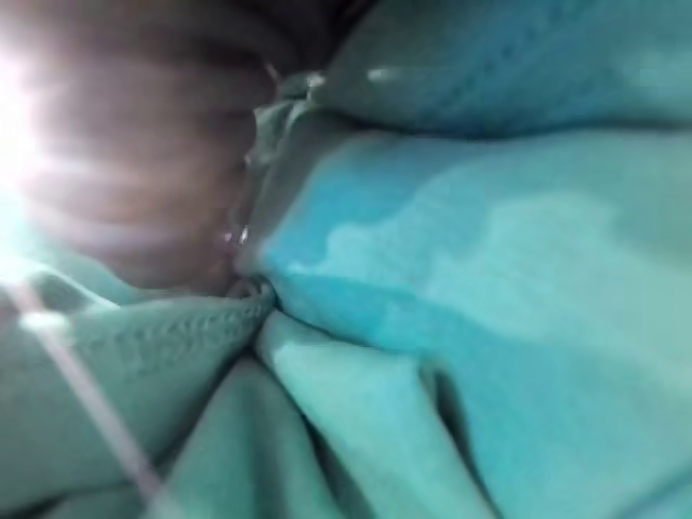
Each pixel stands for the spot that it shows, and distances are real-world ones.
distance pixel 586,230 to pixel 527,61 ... 40 mm
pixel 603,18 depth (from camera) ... 62 mm
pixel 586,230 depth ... 60 mm
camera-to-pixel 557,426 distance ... 63 mm
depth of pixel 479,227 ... 70 mm
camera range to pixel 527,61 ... 72 mm
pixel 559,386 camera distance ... 63 mm
